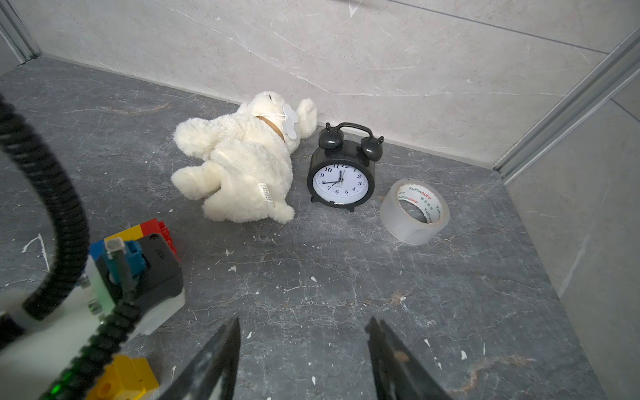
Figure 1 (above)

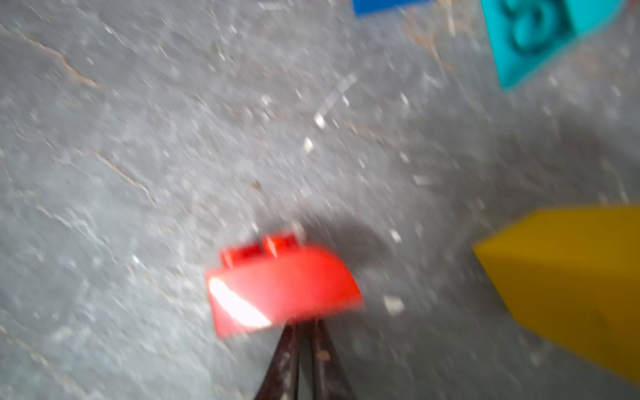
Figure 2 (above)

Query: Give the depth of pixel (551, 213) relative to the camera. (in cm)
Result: Its depth is about 8.6 cm.
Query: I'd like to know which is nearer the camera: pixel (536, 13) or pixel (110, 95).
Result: Pixel (536, 13) is the nearer one.
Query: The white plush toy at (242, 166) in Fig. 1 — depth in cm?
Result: Close to 25.5 cm.
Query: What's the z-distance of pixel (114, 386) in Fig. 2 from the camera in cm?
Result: 10.4 cm or so.
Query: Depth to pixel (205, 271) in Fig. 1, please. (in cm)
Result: Approximately 29.3 cm.
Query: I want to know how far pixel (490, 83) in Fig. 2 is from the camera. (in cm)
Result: Around 9.9 cm.
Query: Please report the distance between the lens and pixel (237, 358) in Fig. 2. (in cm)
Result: Roughly 9.9 cm from the viewpoint.
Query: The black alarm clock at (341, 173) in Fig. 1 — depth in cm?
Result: About 31.6 cm.
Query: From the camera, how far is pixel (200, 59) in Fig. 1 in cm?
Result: It's 48.8 cm away.
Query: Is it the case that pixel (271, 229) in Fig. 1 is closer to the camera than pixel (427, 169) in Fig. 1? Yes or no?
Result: yes
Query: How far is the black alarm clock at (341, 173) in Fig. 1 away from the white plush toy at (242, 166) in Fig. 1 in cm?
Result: They're about 13.6 cm apart.
